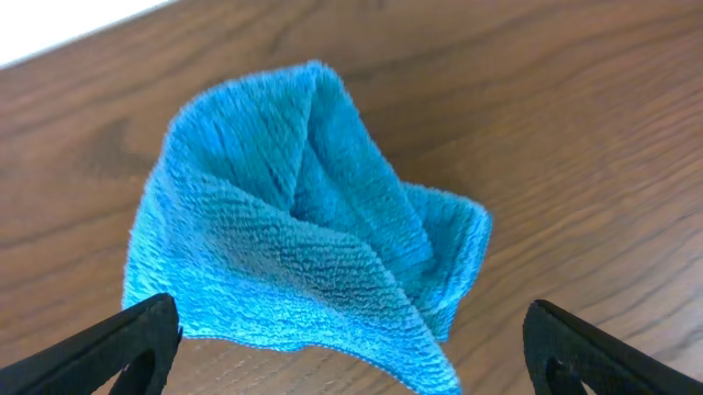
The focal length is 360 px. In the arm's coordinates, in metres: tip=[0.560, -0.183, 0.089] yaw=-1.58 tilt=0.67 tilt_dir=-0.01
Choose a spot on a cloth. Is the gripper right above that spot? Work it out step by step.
Cloth: pixel (305, 252)
Spot straight below the gripper: (348, 314)
Error right in the picture ~ -0.015 m
Error up in the picture ~ 0.023 m
Picture right, in the arm's axes = (cos(yaw), sin(yaw)) = (cos(-1.58), sin(-1.58)) = (-0.009, -1.000)
Picture up, in the arm's axes = (-sin(yaw), cos(yaw)) = (1.000, -0.009)
Move = error right * picture right + error up * picture up = -0.015 * (-0.009, -1.000) + 0.023 * (1.000, -0.009) = (0.023, 0.015) m
Target = tip + move = (0.560, -0.183) + (0.023, 0.015) = (0.583, -0.168) m
Length of the move = sqrt(0.023**2 + 0.015**2) = 0.027 m
Lined up (within 0.02 m)? 0.027 >= 0.02, so no
